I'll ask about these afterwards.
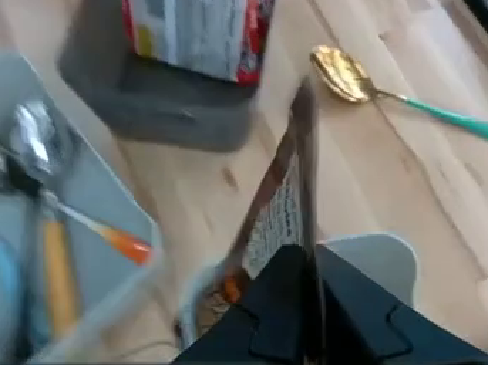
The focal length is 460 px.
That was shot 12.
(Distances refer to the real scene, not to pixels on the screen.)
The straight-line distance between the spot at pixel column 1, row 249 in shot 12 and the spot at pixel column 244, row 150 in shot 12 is 196 millimetres.
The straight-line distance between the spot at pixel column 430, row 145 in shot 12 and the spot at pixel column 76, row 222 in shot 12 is 290 millimetres.
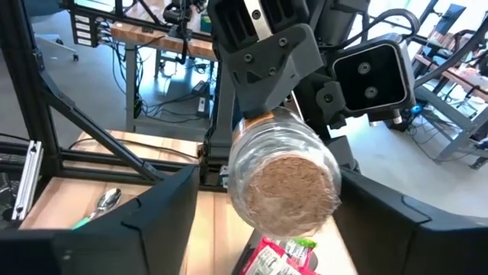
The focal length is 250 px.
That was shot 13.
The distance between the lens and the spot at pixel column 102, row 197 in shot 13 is 549 millimetres.
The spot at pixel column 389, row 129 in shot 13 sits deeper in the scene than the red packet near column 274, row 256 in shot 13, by 2933 millimetres.
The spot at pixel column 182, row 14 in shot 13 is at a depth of 1347 millimetres.
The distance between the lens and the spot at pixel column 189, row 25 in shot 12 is 356 millimetres.
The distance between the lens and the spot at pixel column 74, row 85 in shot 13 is 2205 millimetres.
